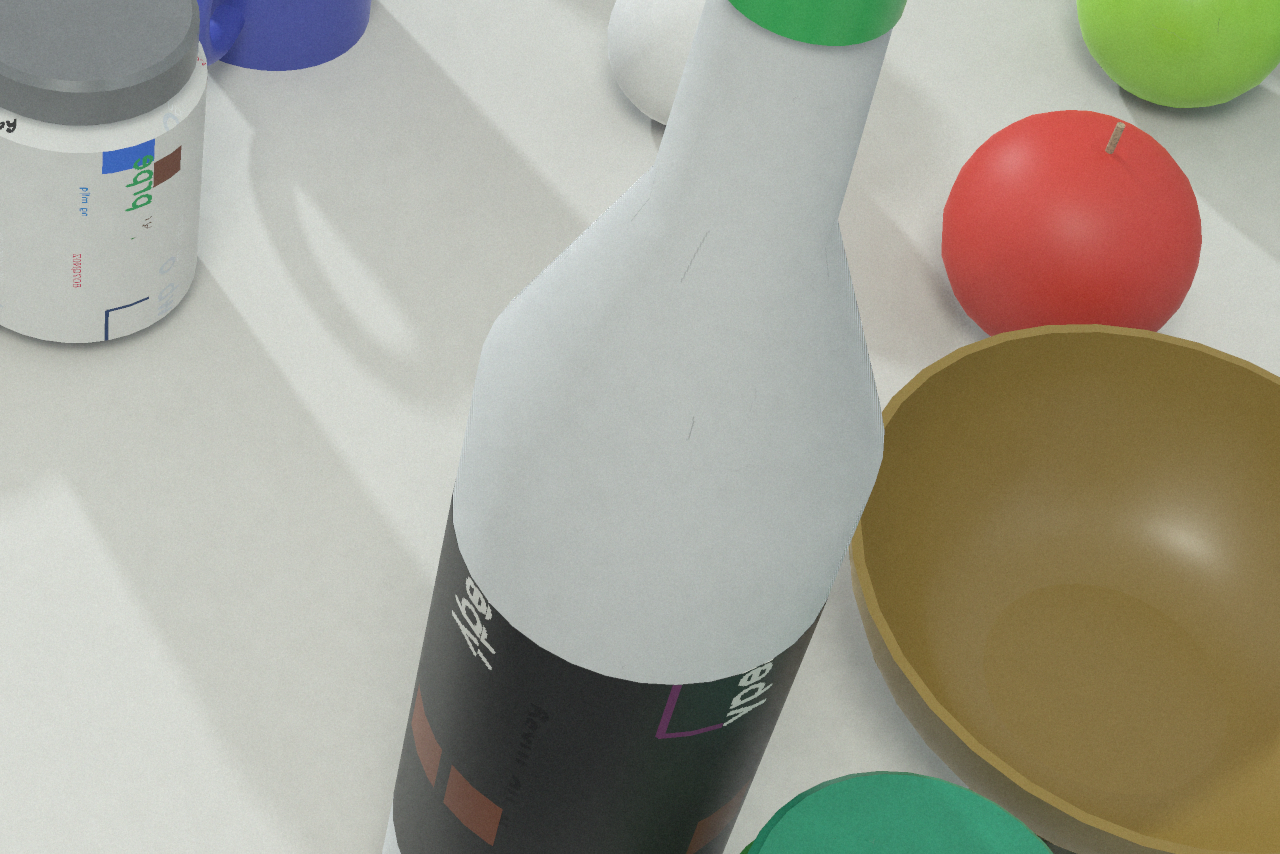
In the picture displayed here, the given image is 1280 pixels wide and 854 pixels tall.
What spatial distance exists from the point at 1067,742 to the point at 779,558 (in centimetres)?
24.0

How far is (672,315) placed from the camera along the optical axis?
0.382 metres

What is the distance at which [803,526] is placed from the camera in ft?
1.329

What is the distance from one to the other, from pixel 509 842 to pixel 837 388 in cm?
13.5

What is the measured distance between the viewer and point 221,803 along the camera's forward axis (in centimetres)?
56.5

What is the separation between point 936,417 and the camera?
63.5cm

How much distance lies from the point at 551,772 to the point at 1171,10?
41.6 centimetres

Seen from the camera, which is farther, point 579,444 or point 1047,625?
point 1047,625

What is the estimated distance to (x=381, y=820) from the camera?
0.570 meters

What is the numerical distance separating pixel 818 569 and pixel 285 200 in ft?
1.079

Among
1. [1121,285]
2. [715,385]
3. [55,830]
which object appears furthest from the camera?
[1121,285]

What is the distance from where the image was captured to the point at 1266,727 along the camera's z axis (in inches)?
24.89

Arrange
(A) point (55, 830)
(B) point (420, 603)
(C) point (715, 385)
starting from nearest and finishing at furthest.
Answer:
(C) point (715, 385) < (A) point (55, 830) < (B) point (420, 603)

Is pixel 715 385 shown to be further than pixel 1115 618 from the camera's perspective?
No

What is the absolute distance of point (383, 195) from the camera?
0.711m

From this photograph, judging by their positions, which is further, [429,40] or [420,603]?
[429,40]

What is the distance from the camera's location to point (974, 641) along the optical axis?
2.083ft

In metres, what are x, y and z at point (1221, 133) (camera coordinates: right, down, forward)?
(0.202, -0.102, 0.807)

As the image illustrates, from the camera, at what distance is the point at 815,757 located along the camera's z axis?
606mm

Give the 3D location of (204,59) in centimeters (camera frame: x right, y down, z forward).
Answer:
(-11.6, -9.8, 62.0)

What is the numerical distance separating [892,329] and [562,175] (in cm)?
11.5

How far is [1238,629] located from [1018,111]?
0.723 ft

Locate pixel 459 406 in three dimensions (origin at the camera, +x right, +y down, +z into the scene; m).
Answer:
(-0.051, -0.006, 0.662)
